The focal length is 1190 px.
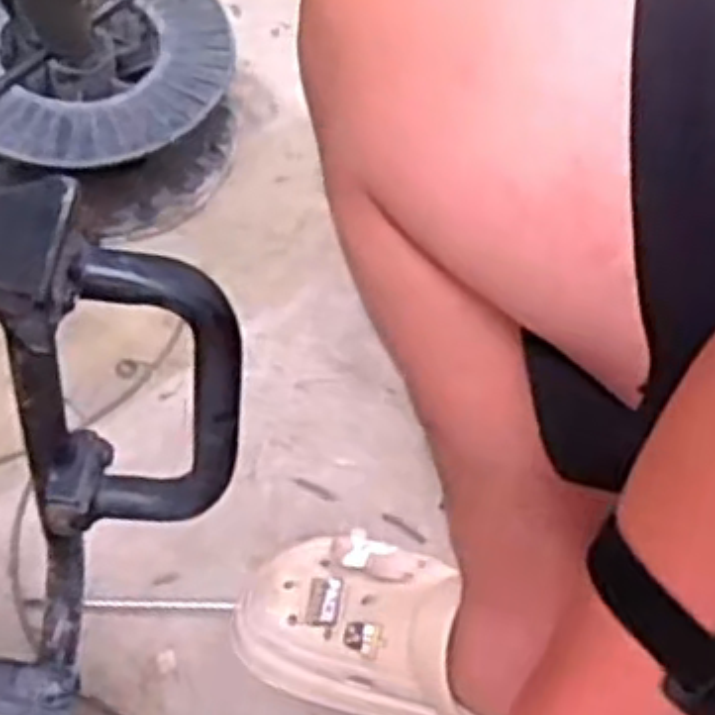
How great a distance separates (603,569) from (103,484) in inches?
8.14

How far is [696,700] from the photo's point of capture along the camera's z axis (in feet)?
1.30

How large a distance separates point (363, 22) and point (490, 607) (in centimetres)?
34.4

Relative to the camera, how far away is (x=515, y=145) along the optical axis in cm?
46.1

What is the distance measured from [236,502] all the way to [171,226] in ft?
0.90

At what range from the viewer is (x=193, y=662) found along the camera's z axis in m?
0.85

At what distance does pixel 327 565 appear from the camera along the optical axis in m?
0.81

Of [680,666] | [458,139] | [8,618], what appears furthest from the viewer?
[8,618]

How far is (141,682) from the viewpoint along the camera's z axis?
84.3 cm

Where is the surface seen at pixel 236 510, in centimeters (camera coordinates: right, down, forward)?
(-9.4, 11.7, 91.2)

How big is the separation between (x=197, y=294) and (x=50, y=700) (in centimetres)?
23.0

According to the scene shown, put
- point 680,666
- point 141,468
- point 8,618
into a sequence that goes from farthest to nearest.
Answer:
1. point 141,468
2. point 8,618
3. point 680,666

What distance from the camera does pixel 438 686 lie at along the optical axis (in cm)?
74.2

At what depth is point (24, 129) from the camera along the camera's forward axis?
3.172 ft

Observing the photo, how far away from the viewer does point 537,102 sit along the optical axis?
0.45 meters

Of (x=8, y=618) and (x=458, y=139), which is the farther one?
(x=8, y=618)

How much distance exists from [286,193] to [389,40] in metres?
0.63

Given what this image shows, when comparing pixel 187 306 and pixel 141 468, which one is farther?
pixel 141 468

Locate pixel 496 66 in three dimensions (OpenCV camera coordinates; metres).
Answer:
(0.053, -0.112, 0.461)

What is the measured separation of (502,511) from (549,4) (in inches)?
10.97

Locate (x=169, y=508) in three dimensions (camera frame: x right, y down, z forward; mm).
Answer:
(-79, 63, 492)

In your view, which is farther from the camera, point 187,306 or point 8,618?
point 8,618

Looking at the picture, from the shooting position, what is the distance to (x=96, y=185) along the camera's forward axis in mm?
1033
